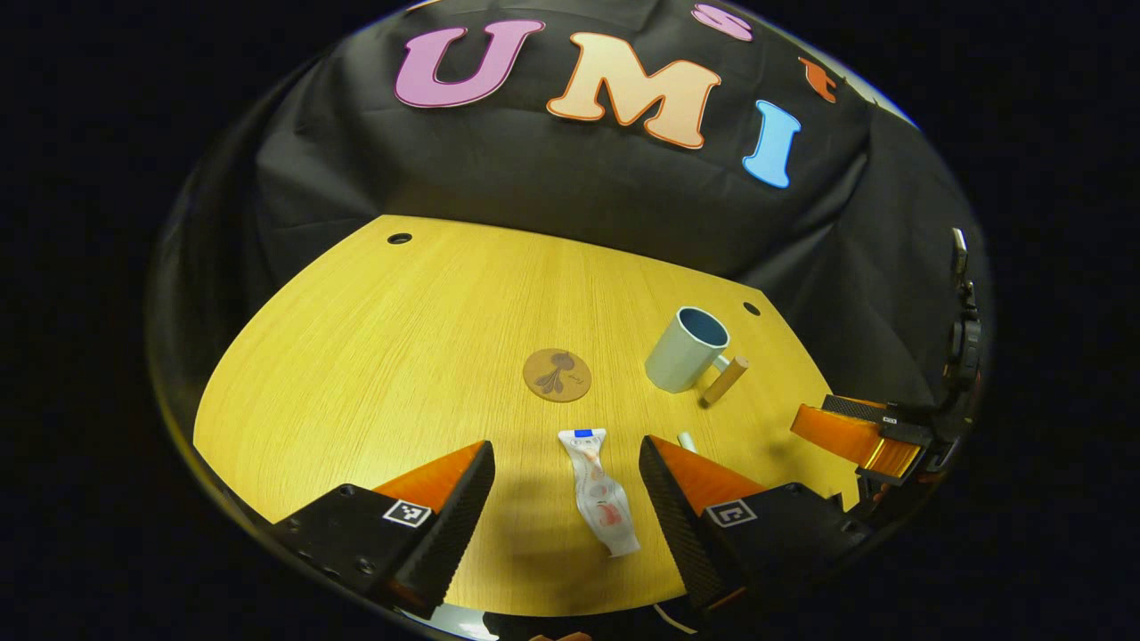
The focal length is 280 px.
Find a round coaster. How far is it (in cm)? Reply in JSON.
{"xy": [556, 372], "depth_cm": 34.8}
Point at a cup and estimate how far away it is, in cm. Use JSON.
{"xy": [695, 339], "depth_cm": 29.8}
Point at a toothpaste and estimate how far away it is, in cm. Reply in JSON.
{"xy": [603, 504], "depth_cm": 21.8}
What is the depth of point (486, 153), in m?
0.49
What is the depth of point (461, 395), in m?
0.30
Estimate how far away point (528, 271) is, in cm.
52.6
